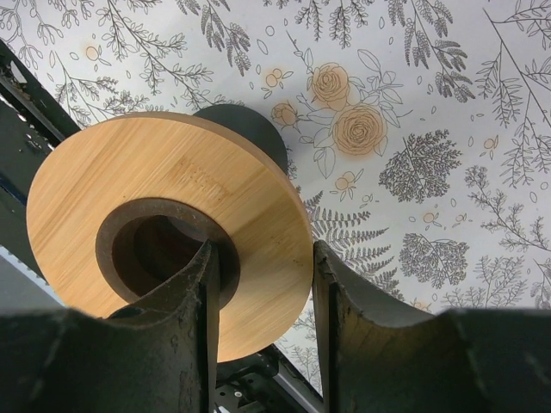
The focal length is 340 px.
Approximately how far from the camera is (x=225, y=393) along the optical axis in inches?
14.86

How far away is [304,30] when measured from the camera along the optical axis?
22.8 centimetres

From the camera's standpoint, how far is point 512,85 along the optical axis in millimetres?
237

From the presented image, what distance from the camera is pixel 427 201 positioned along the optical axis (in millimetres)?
279

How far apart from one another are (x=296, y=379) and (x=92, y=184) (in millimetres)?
342

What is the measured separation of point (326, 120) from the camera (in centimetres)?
25.3

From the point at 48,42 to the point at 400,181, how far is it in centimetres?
28.2

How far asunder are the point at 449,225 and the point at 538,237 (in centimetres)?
7.9

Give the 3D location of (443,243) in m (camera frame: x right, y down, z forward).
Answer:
(0.149, 0.031, 0.295)

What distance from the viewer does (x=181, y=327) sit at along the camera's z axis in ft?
0.21

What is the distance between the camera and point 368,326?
6.0cm

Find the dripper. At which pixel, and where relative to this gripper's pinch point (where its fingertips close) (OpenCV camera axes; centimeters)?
(128, 181), offset (-5.1, -2.7, -2.6)

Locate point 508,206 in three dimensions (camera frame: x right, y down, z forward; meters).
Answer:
(0.195, -0.001, 0.277)

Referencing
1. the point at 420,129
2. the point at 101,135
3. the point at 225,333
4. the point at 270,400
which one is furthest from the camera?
the point at 270,400

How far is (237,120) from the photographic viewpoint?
0.796 feet

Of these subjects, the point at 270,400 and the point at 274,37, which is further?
the point at 270,400

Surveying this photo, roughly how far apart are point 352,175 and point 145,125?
191 mm
